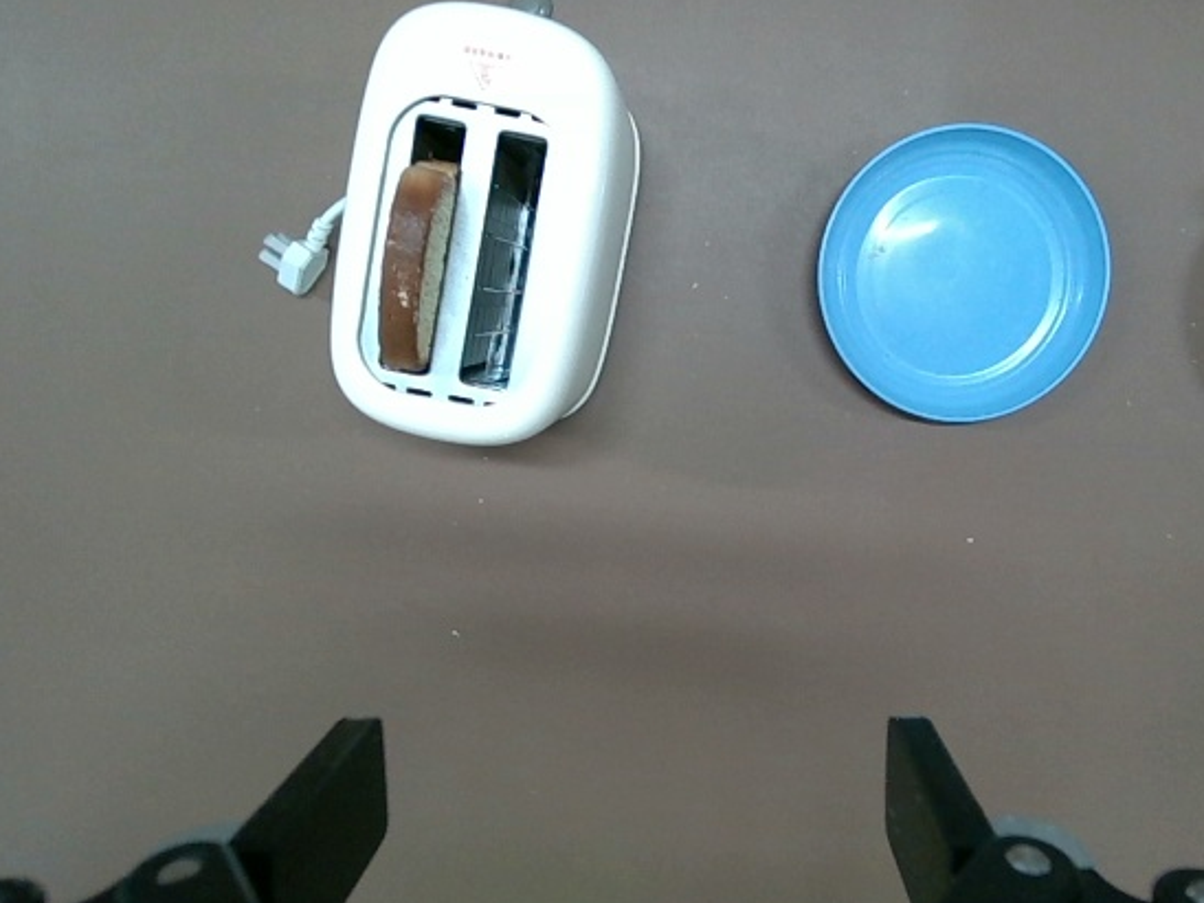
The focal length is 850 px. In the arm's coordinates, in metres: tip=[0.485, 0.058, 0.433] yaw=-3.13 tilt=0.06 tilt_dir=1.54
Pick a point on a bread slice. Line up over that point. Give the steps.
Bread slice: pixel (425, 205)
Where the gripper would land: (680, 409)
Error right in the picture ≈ -0.113 m
Error up in the picture ≈ 0.126 m
Picture right, in the arm's axes = (cos(yaw), sin(yaw)) = (cos(-3.13), sin(-3.13)) = (-1.000, -0.012)
Picture up, in the arm's axes = (-sin(yaw), cos(yaw)) = (0.012, -1.000)
Move = error right × picture right + error up × picture up = -0.113 × (-1.000, -0.012) + 0.126 × (0.012, -1.000) = (0.115, -0.125) m
Goal = tip + move = (0.485, 0.058) + (0.115, -0.125) = (0.600, -0.067) m
Distance to move = √(0.115² + (-0.125)²) = 0.170 m
Lined up before moving (within 0.02 m)? 0.170 ≥ 0.02, so no
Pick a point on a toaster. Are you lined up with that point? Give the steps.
Toaster: pixel (493, 97)
Where the gripper would land: (680, 409)
Error right in the picture ≈ -0.086 m
Error up in the picture ≈ 0.181 m
Picture right, in the arm's axes = (cos(yaw), sin(yaw)) = (cos(-3.13), sin(-3.13)) = (-1.000, -0.012)
Picture up, in the arm's axes = (-sin(yaw), cos(yaw)) = (0.012, -1.000)
Move = error right × picture right + error up × picture up = -0.086 × (-1.000, -0.012) + 0.181 × (0.012, -1.000) = (0.088, -0.180) m
Goal = tip + move = (0.485, 0.058) + (0.088, -0.180) = (0.573, -0.122) m
Distance to move = √(0.088² + (-0.180)²) = 0.200 m
Lined up (within 0.02 m)? 0.200 ≥ 0.02, so no
